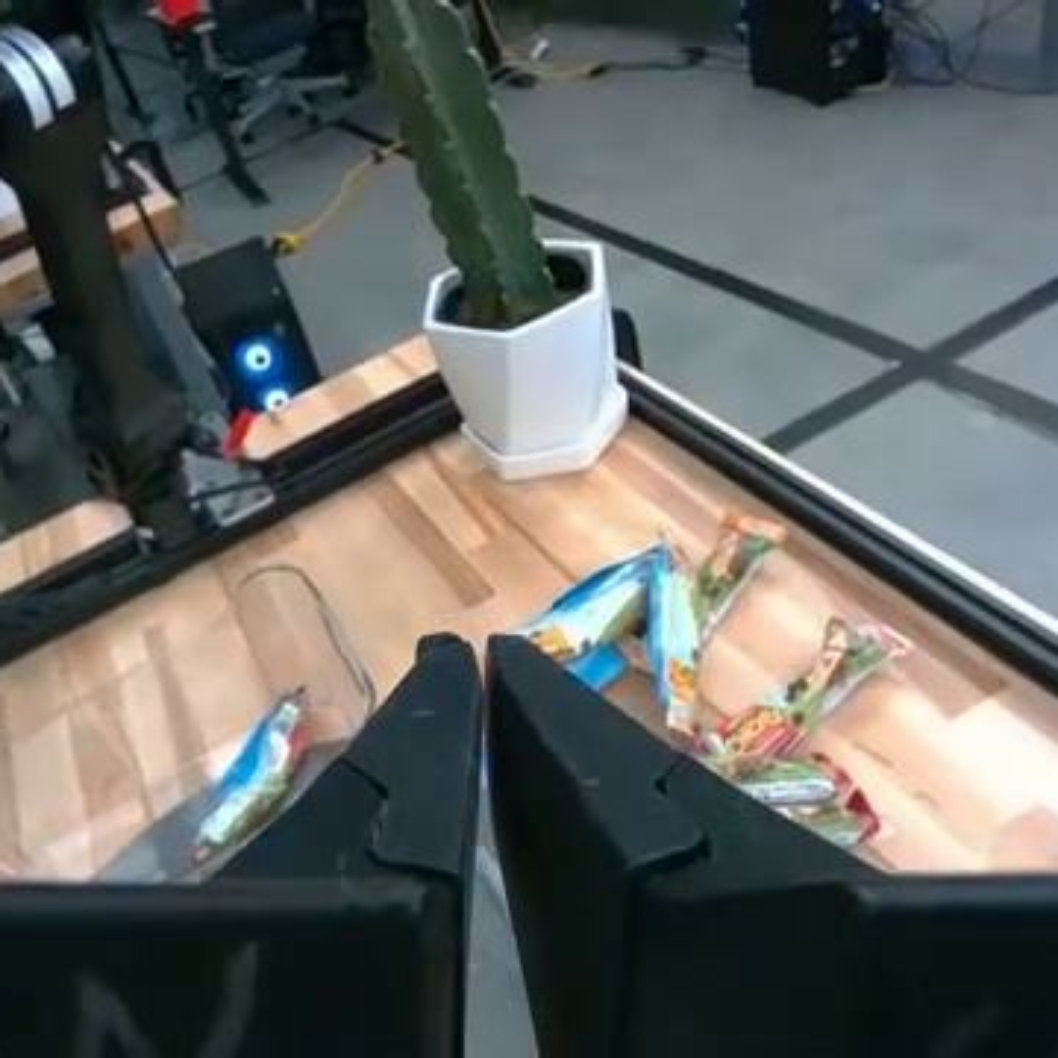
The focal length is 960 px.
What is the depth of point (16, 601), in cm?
75.7
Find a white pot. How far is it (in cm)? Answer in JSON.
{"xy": [533, 377], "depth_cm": 67.6}
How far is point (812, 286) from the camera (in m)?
2.420
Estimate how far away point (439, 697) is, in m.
0.088
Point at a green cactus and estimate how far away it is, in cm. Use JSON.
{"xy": [433, 77], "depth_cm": 58.9}
